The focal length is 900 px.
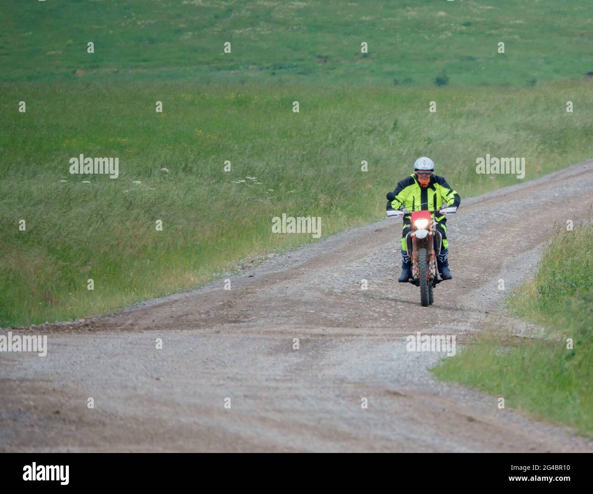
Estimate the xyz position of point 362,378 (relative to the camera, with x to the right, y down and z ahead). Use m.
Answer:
(0.59, 1.16, 7.94)

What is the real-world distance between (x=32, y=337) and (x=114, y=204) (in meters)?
7.10

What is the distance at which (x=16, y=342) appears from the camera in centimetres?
993

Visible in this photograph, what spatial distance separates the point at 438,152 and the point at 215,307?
615 inches

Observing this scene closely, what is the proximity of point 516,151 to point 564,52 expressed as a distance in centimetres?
4387

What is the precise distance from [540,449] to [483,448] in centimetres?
43

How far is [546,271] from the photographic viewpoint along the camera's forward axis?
13.8 metres

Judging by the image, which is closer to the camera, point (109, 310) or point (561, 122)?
point (109, 310)

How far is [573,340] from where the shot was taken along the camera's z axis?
28.5 ft

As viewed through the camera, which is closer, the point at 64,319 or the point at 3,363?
the point at 3,363

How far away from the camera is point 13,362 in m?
8.66

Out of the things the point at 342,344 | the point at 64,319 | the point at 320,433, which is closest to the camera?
the point at 320,433

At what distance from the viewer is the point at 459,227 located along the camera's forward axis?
18062mm

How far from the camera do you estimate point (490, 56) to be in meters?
66.6

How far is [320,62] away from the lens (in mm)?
65750

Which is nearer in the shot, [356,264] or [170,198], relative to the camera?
[356,264]

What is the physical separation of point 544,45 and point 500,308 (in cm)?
6315

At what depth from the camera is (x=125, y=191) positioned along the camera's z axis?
1839 centimetres

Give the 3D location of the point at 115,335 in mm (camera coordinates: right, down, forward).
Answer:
(-2085, 1018, 10375)

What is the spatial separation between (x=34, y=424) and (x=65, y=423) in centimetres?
22

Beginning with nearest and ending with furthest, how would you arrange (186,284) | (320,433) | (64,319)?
1. (320,433)
2. (64,319)
3. (186,284)

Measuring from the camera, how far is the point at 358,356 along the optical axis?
350 inches

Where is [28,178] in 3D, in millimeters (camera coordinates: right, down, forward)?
(-5794, -1482, 19422)
